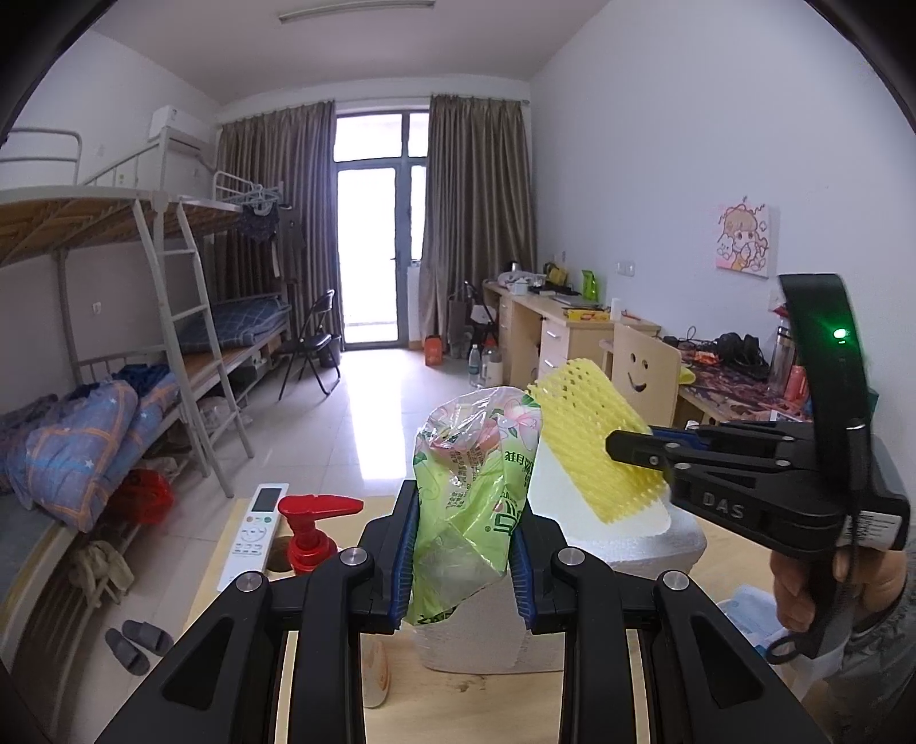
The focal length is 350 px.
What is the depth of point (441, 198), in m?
3.000
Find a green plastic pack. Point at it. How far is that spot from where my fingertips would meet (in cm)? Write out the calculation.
Where the fingertips would meet: at (460, 490), depth ≈ 13.1 cm
Green plastic pack: at (476, 487), depth ≈ 9.8 cm
Forward = object depth - fingertip depth = 9.8 - 13.1 = -3.3 cm
Right of the fingertips ≈ 0.4 cm
Down from the fingertips ≈ -1.0 cm
Distance = √(forward² + right² + down²) = √((-3.3)² + 0.4² + (-1.0)²) = 3.5 cm
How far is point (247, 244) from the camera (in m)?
2.851
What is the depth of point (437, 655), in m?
0.209
